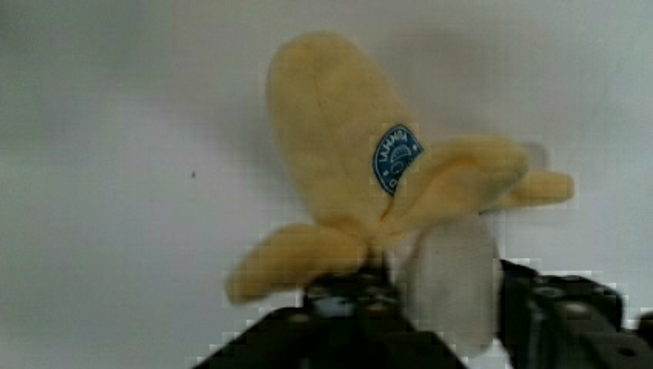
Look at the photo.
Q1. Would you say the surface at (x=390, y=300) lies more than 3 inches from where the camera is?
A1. yep

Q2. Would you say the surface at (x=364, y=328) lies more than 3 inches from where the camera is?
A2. yep

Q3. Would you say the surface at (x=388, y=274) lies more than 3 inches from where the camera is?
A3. yep

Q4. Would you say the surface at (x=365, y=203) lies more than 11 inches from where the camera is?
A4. nope

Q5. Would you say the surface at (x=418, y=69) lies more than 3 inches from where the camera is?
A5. yep

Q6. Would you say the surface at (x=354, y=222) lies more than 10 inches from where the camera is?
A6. nope

